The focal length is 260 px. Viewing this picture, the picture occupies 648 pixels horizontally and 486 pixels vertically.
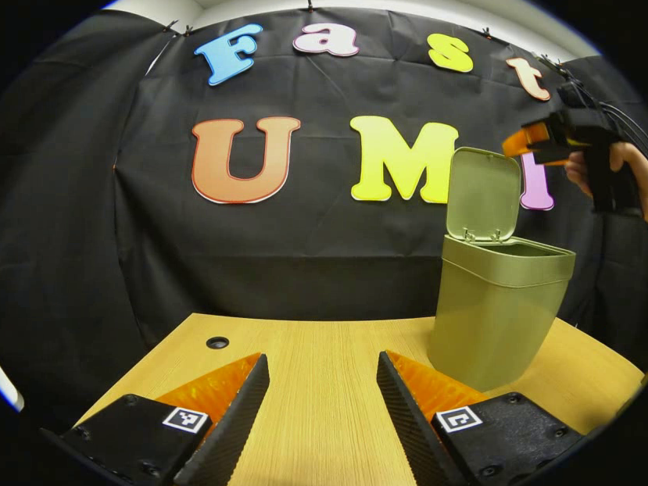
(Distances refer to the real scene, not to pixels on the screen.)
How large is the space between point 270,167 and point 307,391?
1.808ft

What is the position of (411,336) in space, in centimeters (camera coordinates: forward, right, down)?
(52.1, 20.5, 24.6)

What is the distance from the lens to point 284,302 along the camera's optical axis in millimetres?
615

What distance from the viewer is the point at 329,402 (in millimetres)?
310

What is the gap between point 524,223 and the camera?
1.849 ft

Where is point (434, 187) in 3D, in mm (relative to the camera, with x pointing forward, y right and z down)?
(594, 288, -168)

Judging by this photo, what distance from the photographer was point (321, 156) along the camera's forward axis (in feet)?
1.942

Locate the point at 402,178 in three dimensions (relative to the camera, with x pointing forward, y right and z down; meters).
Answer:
(0.596, 0.200, -0.188)

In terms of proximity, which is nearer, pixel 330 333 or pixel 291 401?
pixel 291 401

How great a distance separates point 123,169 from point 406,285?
0.892 metres

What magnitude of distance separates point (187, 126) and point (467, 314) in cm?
79.1

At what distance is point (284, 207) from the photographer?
23.30 inches

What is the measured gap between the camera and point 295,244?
1.976 ft

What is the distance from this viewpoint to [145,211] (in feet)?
1.796

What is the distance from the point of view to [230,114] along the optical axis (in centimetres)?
55.4

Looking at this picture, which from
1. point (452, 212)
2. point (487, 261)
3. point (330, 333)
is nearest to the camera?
point (487, 261)

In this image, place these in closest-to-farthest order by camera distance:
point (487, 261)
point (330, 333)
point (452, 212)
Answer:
1. point (487, 261)
2. point (452, 212)
3. point (330, 333)

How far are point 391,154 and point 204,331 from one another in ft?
2.230

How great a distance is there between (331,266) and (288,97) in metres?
0.532

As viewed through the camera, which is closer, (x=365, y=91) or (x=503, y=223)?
(x=503, y=223)

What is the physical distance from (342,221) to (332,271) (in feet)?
0.470

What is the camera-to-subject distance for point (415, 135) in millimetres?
585

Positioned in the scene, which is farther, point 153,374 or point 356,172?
point 356,172
